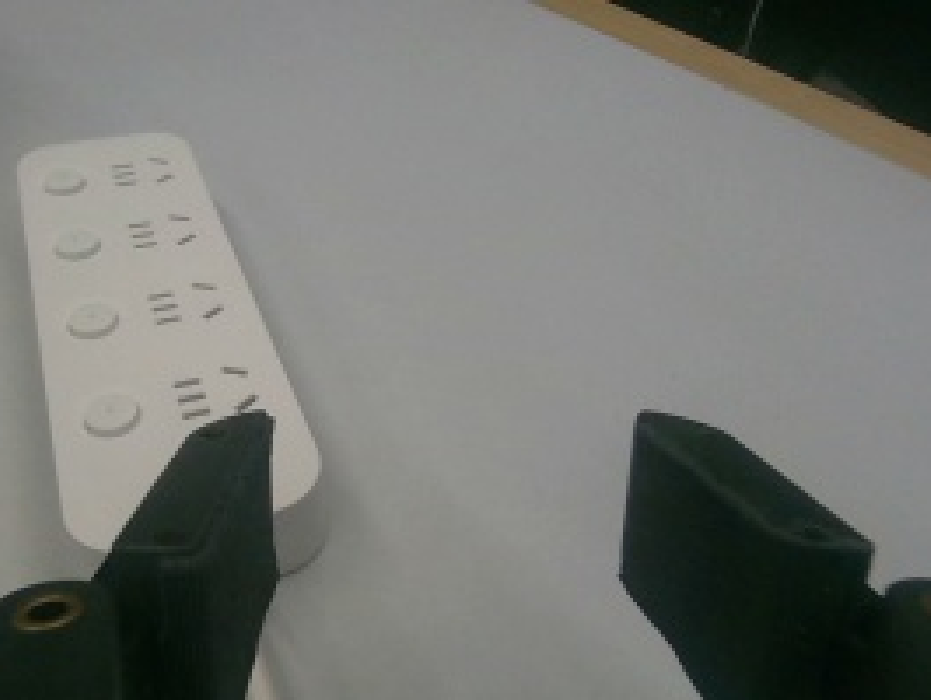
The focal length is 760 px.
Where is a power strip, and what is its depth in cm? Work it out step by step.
Pixel: (152, 316)
Edges: (42, 376), (275, 344)
Size in pixels = sqrt((275 - 42)**2 + (376 - 344)**2) = 235 px
Actual size ~ 6.9 cm
Distance = focal length * actual size / size in pixels = 760 * 6.9 / 235 = 22.3 cm
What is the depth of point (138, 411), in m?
0.213
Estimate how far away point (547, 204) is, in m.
0.358
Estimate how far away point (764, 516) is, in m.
0.074
